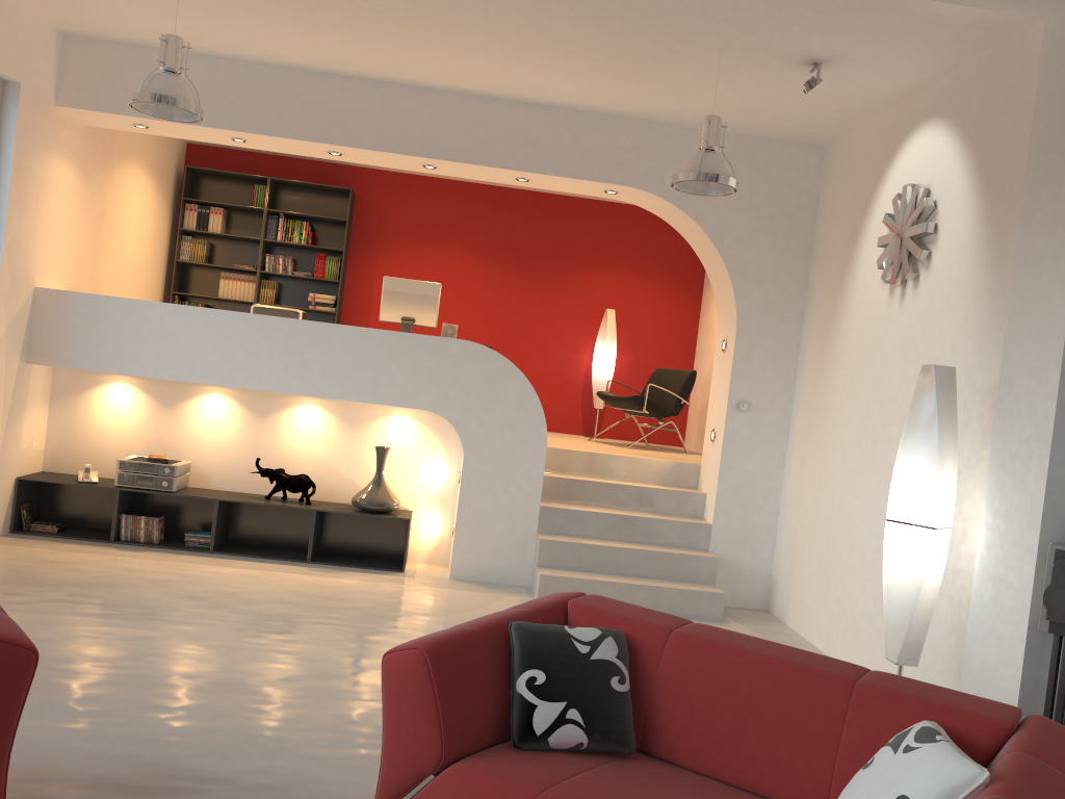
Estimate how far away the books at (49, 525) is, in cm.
667.6
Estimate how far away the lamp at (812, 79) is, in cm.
530.9
